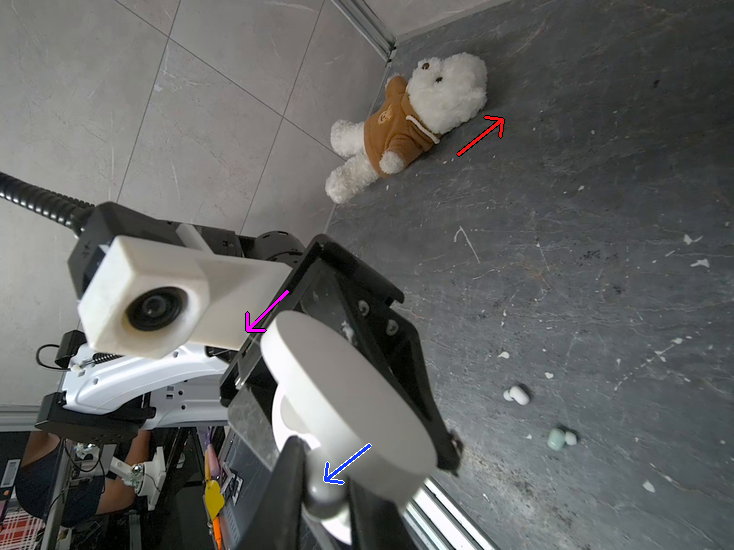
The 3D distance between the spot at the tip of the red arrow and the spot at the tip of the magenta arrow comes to 52.0 centimetres.
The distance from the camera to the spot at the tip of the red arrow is 51.7 centimetres.
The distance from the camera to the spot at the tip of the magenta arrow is 15.2 centimetres.
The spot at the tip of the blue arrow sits 7.5 centimetres from the camera.
